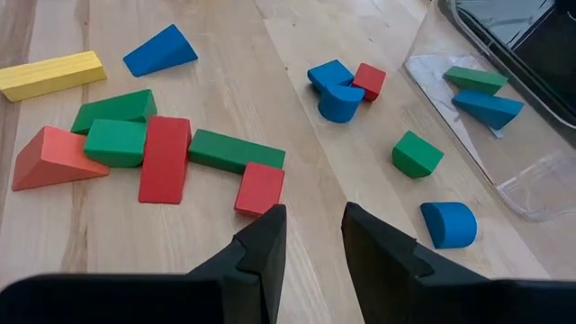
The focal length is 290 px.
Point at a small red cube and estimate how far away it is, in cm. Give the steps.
Location: (371, 76)
Edges: (355, 77), (381, 88)
Size in the image = √((381 - 355)² + (88 - 77)²) = 28 px
Physical size ≈ 2.8 cm
Distance = focal length × physical size / size in the image = 290 × 2.8 / 28 = 29.0 cm
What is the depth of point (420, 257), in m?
0.066
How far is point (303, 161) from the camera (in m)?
0.256
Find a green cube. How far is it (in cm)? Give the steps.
Location: (417, 157)
Edges: (397, 145), (433, 169)
Size in the image = √((433 - 397)² + (169 - 145)²) = 43 px
Physical size ≈ 3.7 cm
Distance = focal length × physical size / size in the image = 290 × 3.7 / 43 = 25.0 cm
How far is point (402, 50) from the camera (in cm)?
38.0
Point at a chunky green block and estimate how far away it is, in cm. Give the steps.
Location: (219, 151)
Edges: (191, 143), (280, 167)
Size in the image = √((280 - 191)² + (167 - 143)²) = 92 px
Physical size ≈ 7.2 cm
Distance = focal length × physical size / size in the image = 290 × 7.2 / 92 = 22.7 cm
